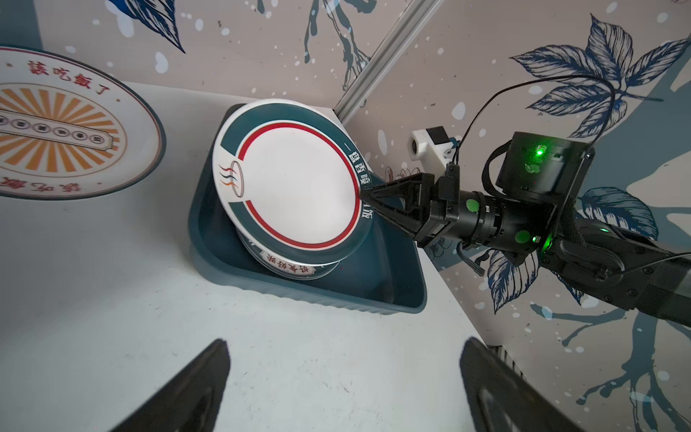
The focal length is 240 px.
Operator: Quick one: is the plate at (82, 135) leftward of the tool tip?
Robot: yes
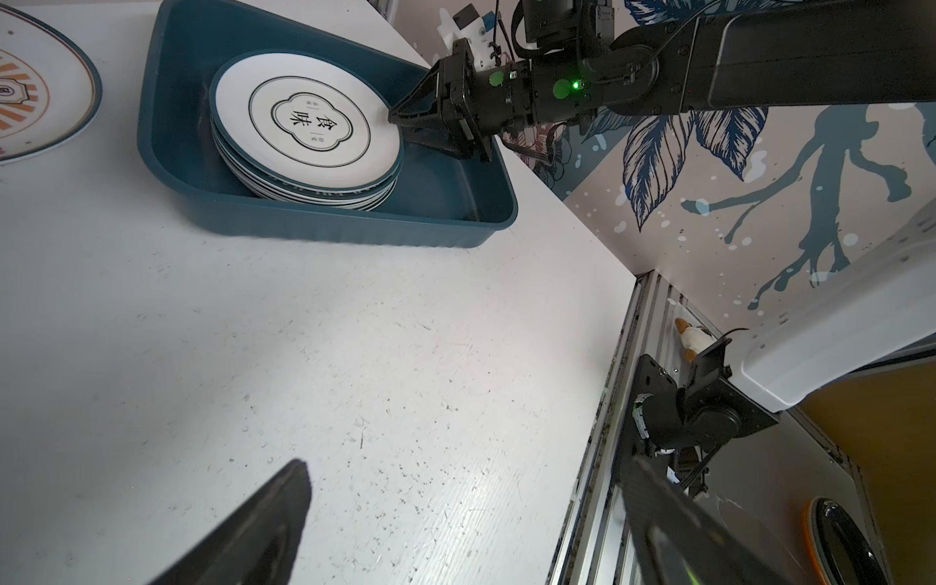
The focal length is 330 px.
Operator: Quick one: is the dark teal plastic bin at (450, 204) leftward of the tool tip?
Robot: yes
